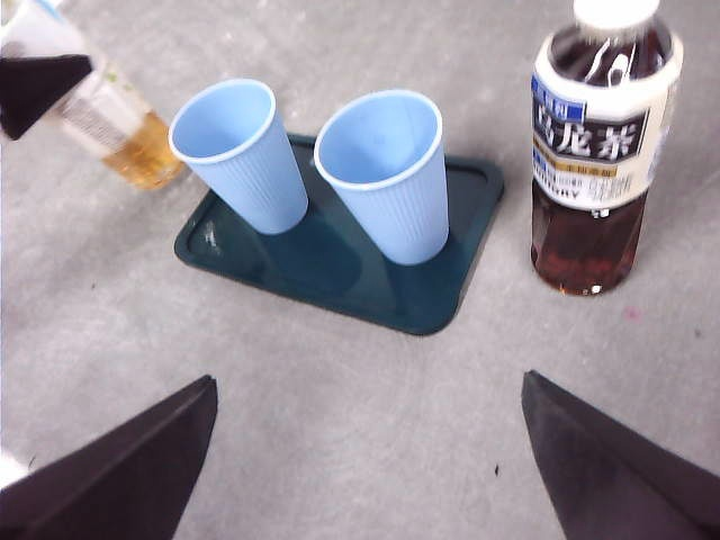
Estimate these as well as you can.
Operator: Please report the left/right offset of the dark tea bottle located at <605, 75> from the gripper. I need it in metres. Format: JSON Count right as positive.
Robot: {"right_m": 0.094}
Operator: What translation, sideways and vertical only, points the jaws at the blue cup located at <228, 135>? I need it in metres. Format: JSON Positive means right and down.
Robot: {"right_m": -0.114, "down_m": -0.023}
Operator: Side of the black tray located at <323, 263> with respect to the end effector: left or right? Format: JSON
Robot: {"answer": "left"}
